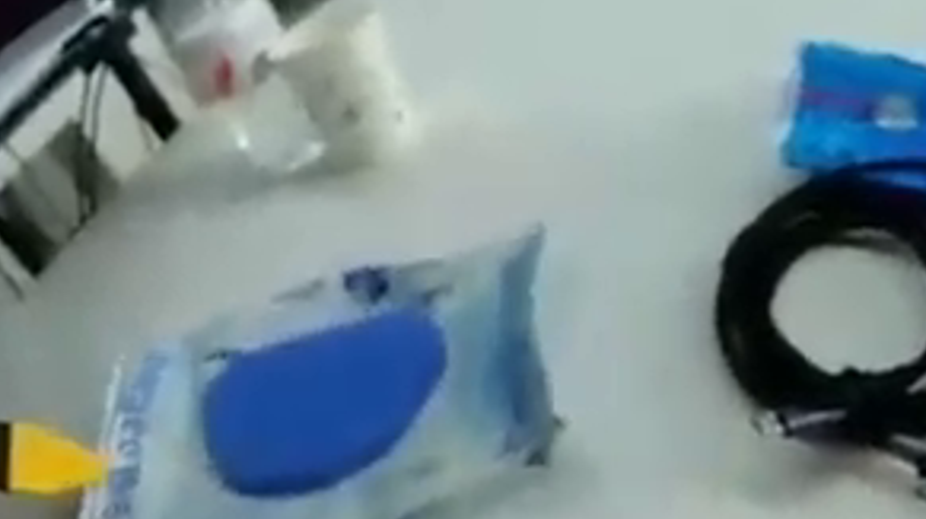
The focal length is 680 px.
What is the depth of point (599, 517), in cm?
18.4
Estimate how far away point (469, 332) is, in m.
0.24
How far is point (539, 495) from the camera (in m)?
0.20
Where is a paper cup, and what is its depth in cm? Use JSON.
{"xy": [335, 58], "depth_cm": 33.2}
